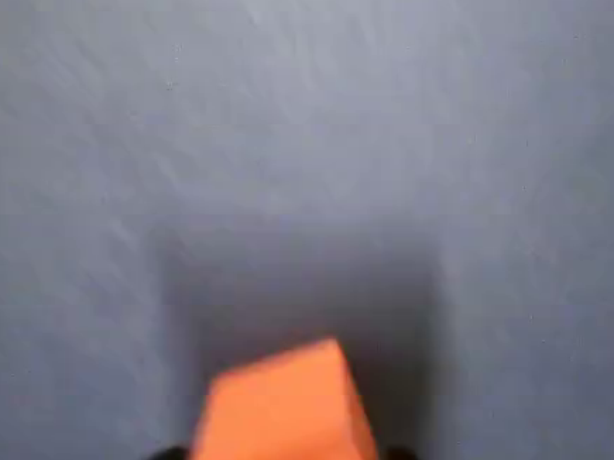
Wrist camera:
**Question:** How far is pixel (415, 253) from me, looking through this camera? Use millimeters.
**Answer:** 82 mm

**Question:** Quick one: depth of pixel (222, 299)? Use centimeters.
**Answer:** 8 cm

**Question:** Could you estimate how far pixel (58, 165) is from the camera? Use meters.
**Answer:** 0.08 m

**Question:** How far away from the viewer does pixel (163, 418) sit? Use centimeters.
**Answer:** 9 cm

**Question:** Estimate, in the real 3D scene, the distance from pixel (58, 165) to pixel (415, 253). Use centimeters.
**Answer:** 6 cm

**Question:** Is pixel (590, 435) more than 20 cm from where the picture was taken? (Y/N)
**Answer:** N

